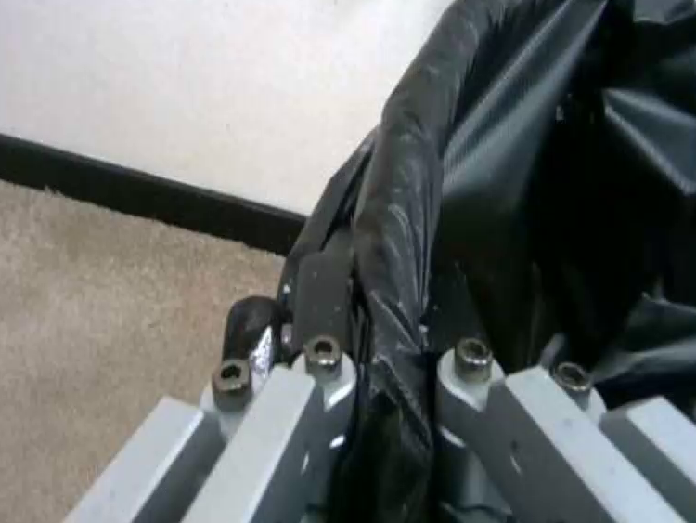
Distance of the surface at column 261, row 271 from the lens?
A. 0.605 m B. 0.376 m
A
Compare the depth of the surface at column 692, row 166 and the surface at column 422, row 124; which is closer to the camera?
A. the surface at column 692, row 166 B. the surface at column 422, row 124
B
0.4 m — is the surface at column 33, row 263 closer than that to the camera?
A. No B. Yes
A
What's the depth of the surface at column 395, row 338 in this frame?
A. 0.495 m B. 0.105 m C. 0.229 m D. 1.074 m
B
